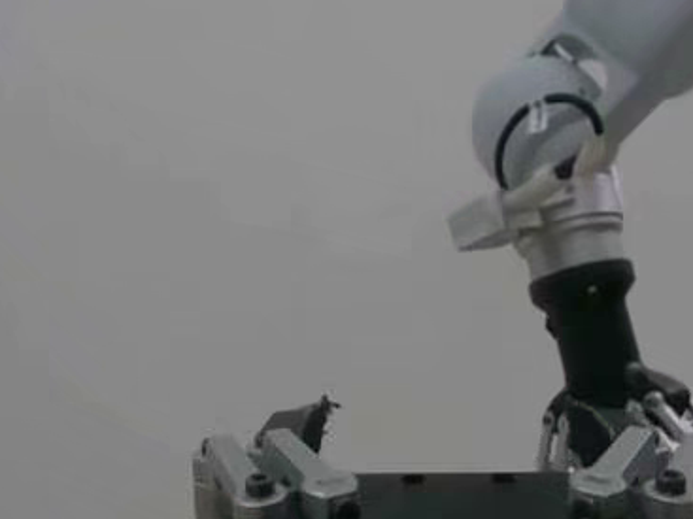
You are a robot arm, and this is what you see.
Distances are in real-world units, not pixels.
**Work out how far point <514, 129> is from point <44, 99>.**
57.8 centimetres.

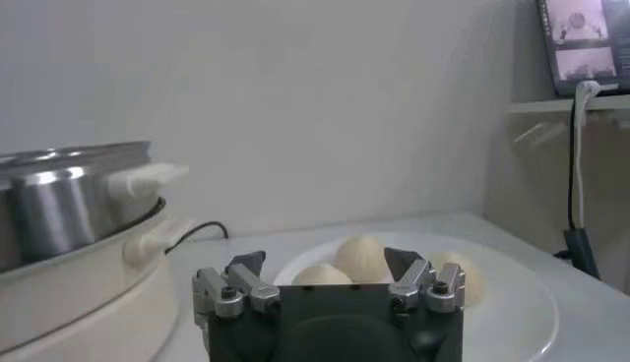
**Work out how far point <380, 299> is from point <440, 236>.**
41.4 centimetres.

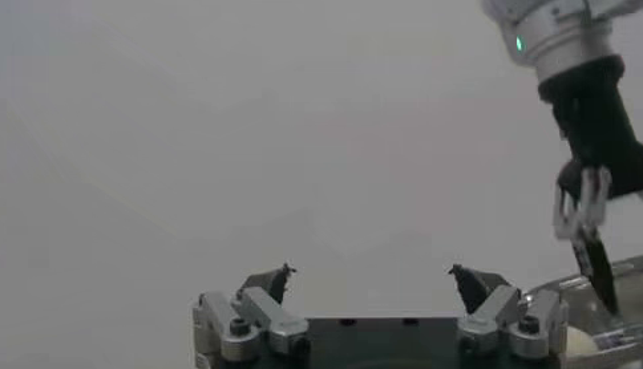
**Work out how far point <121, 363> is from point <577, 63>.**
71.0 centimetres.

